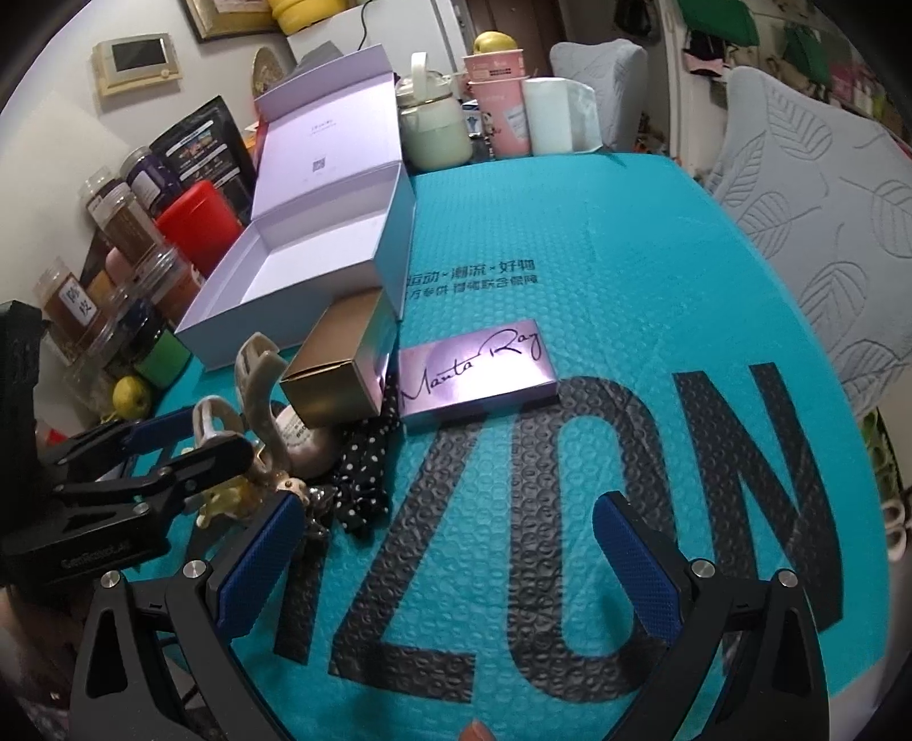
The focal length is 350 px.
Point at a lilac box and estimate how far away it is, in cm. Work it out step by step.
Position in the image: (492, 369)
Opposite edges: (399, 389), (548, 356)
Span in the image = √((548 − 399)² + (389 − 356)²) = 153 px
True span ≈ 8.8 cm
Distance from the camera = focal length × true span ÷ span in the image = 350 × 8.8 ÷ 153 = 20.1 cm
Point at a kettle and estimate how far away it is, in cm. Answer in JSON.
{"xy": [432, 122], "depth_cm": 37.8}
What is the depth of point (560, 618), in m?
0.126
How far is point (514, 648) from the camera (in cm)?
12.2
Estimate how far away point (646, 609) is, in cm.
6.6
